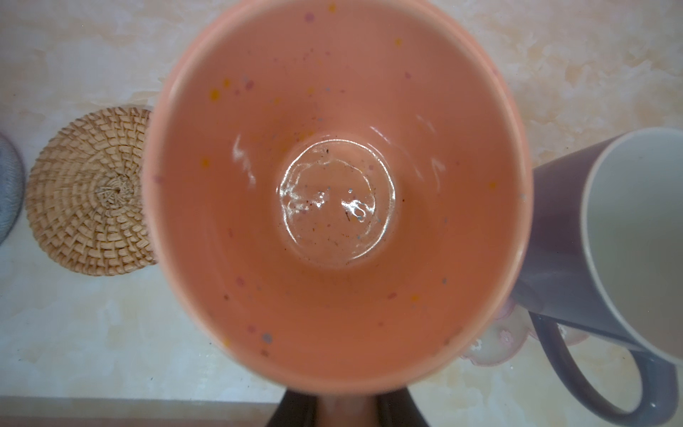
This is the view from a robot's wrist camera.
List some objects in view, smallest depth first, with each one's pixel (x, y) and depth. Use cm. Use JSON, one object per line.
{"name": "round woven coaster", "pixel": [84, 204], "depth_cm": 15.8}
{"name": "pink flower-shaped coaster", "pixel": [511, 327], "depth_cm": 17.3}

